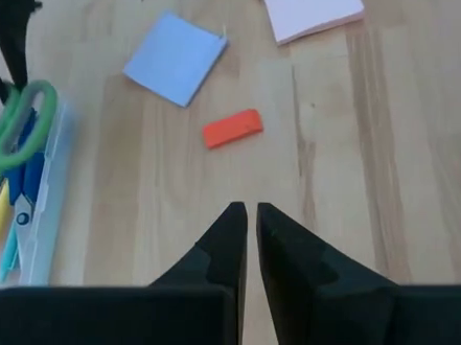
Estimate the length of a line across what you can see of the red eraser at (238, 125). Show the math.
Physical size ≈ 5.1 cm
Opposite edges: (203, 138), (261, 118)
Apparent size = √((261 − 203)² + (138 − 118)²) = 61 px
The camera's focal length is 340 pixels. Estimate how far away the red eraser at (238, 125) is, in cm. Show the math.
Distance = focal length × physical size / apparent size = 340 × 5.1 / 61 = 28.4 cm
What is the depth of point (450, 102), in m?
0.248
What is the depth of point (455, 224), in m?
0.225
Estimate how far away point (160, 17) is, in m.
0.339
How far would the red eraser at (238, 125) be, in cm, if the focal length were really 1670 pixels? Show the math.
Distance = focal length × physical size / apparent size = 1670 × 5.1 / 61 = 139.6 cm
